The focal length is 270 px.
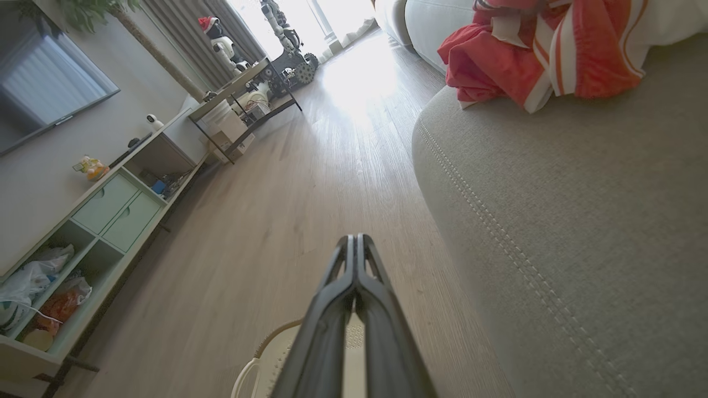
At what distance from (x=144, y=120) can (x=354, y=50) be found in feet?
7.199

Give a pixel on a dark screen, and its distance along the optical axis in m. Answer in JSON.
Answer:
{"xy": [43, 93], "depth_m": 1.701}

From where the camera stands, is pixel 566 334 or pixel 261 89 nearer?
pixel 566 334

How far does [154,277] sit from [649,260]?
1.914m

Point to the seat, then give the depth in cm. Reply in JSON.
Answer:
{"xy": [581, 220], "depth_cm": 18.3}

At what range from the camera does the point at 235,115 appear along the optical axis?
95.60 inches

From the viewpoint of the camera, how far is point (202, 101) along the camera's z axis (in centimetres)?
276.7

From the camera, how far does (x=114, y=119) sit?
2119mm

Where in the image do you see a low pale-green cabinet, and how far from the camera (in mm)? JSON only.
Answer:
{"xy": [99, 220], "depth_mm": 1385}

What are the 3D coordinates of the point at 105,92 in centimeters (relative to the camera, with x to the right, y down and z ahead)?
(-193.4, -83.4, 209.6)

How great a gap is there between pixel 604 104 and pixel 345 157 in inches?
42.45

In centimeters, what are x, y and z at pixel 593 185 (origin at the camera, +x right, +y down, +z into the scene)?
(16.8, -0.9, 18.9)

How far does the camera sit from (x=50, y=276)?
1.197m

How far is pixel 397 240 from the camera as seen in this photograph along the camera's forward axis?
739mm

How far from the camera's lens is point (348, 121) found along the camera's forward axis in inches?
62.58

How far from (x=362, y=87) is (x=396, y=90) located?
447 millimetres

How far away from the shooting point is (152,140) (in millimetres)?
1985

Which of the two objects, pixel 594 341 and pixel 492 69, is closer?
pixel 594 341

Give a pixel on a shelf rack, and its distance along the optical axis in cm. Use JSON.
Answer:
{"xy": [249, 111], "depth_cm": 275.9}

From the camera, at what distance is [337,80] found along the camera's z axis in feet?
8.065

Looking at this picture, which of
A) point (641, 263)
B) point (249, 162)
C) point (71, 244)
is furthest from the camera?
point (249, 162)
